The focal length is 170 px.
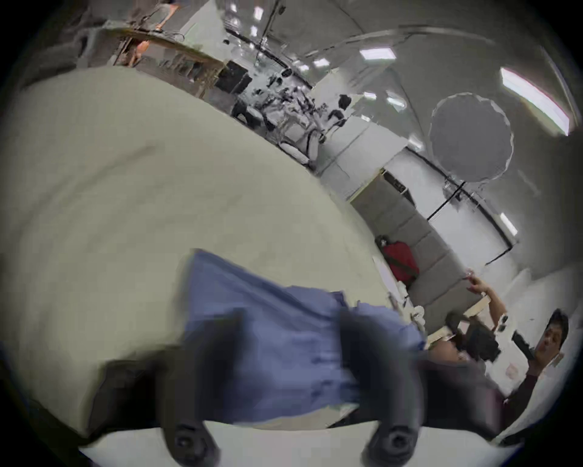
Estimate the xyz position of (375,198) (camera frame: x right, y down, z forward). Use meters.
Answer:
(0.630, -0.265, 1.183)

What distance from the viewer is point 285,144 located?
2384 millimetres

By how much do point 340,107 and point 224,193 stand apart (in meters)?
2.740

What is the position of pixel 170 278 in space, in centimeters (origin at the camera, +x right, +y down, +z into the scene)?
(-12.3, 4.5, 14.3)

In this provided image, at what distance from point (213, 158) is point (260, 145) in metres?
0.465

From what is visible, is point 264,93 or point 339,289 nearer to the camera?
point 339,289

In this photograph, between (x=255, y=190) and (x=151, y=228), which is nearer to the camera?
(x=151, y=228)

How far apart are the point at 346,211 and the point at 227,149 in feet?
2.528

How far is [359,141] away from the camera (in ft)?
9.833

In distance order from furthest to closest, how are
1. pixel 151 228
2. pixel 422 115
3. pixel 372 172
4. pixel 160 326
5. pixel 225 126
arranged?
pixel 422 115 → pixel 372 172 → pixel 225 126 → pixel 151 228 → pixel 160 326

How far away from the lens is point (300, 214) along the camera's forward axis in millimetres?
487

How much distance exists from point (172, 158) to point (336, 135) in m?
4.178

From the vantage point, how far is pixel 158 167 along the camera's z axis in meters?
0.217

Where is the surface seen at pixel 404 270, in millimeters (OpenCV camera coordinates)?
(566, 185, 739)

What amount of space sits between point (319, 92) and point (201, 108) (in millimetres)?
5693

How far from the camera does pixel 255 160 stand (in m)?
0.550

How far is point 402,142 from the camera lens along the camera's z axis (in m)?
2.302

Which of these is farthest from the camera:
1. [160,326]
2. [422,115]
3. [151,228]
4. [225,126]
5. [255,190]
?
[422,115]

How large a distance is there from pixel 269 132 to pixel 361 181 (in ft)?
9.191

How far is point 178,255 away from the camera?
165mm

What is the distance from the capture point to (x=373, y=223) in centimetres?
113.1

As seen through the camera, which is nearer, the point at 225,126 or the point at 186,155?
the point at 186,155

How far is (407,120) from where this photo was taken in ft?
19.055
